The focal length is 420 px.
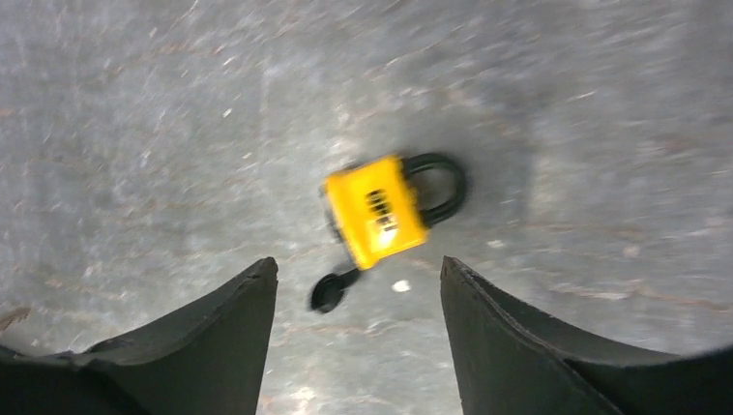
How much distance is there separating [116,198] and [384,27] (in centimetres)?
20.1

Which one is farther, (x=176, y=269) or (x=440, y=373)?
(x=176, y=269)

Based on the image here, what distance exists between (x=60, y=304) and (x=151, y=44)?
8.26 inches

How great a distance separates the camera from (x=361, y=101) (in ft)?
0.69

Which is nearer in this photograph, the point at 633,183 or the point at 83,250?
the point at 633,183

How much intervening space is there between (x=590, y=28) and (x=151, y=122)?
0.23 meters

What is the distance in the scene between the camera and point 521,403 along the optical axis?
0.245 feet

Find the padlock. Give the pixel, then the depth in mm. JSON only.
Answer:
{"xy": [376, 212], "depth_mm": 192}

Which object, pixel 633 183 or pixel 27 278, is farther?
pixel 27 278

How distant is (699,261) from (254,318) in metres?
0.19

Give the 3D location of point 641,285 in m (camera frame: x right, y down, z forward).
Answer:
(0.128, 0.037, 0.194)

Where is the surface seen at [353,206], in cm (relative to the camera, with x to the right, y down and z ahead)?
(-0.6, 0.0, 19.3)

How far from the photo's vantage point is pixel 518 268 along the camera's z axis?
0.680ft

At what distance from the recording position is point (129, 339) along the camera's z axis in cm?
7.8

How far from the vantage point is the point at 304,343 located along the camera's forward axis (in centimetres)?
25.3

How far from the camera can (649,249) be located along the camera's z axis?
18.9cm

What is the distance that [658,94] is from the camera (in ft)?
0.58

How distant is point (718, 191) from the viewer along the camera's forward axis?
17.7 centimetres
